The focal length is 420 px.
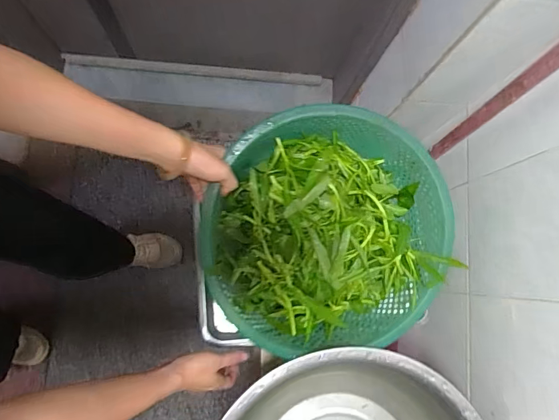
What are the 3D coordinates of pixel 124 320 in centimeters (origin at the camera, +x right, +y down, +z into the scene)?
(-44.3, 31.6, 118.9)

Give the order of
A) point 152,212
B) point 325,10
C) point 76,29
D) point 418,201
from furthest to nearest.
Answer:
point 152,212 > point 76,29 > point 325,10 > point 418,201

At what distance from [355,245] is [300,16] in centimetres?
63.9

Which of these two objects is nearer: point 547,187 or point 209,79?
point 547,187

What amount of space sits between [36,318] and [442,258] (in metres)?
1.07

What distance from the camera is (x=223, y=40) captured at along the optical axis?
1.07 metres

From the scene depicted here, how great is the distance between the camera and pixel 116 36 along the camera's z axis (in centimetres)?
106.8

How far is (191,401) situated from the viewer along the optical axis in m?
1.15

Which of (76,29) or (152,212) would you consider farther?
(152,212)

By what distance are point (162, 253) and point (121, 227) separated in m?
0.15

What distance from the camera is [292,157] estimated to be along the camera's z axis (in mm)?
595

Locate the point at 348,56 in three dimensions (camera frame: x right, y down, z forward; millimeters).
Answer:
(168, -373, 1011)

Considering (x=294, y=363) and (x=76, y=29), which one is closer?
(x=294, y=363)

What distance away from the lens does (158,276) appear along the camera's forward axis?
1.25 m

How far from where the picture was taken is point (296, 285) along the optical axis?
572 mm

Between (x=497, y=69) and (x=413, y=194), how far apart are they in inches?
9.61

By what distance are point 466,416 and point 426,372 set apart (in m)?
0.08

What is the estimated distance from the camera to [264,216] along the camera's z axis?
571 mm

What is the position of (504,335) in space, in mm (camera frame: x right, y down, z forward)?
(340, 190, 630)

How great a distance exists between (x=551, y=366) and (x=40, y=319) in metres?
1.17

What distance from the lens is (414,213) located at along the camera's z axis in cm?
64.3

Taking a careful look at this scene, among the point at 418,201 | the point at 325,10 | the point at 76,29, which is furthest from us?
the point at 76,29

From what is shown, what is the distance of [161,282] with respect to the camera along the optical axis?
124.2cm
